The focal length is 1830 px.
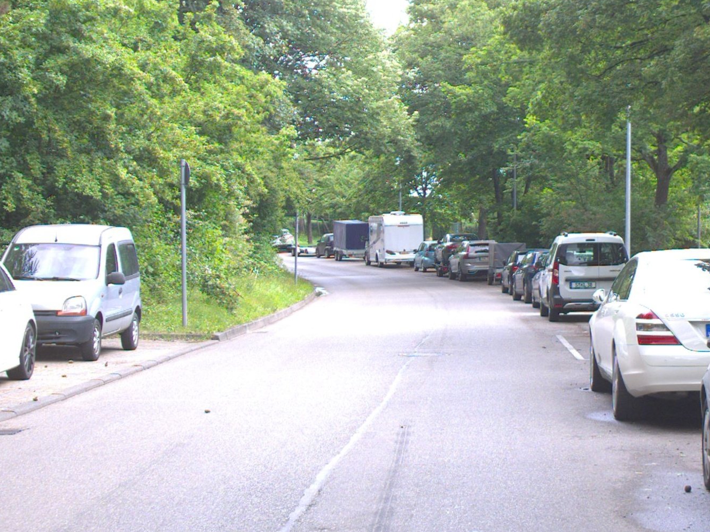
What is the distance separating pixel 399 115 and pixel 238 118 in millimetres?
30960

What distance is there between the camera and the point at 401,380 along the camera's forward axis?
20832 mm

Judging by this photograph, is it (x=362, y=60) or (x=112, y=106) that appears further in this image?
(x=362, y=60)

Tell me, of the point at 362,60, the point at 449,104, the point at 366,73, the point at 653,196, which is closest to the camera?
the point at 653,196

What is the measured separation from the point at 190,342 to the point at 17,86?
5.98 m

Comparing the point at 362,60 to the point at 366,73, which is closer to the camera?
the point at 366,73

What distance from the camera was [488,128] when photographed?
236ft

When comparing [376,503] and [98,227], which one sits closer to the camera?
[376,503]

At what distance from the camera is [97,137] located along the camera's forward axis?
36.7 meters

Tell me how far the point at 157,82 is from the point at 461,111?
46462 mm

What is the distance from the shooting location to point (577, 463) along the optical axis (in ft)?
42.4

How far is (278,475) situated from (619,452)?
2876 millimetres

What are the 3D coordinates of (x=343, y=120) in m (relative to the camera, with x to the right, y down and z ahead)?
(-0.42, -5.41, 68.31)

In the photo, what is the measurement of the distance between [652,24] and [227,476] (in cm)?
2178

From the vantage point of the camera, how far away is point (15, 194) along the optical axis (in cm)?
3174

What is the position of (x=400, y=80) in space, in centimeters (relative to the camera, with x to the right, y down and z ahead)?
(166, -662, 6561)

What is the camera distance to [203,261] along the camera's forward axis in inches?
1410

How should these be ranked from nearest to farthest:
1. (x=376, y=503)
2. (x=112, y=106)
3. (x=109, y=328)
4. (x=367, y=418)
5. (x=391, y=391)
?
(x=376, y=503), (x=367, y=418), (x=391, y=391), (x=109, y=328), (x=112, y=106)

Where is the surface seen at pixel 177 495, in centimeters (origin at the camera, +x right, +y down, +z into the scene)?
(-109, 141, 1133)

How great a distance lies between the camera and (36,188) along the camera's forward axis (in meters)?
30.6

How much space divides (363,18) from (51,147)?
3581cm

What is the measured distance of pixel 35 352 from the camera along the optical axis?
2028cm

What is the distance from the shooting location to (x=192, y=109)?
37.6 meters
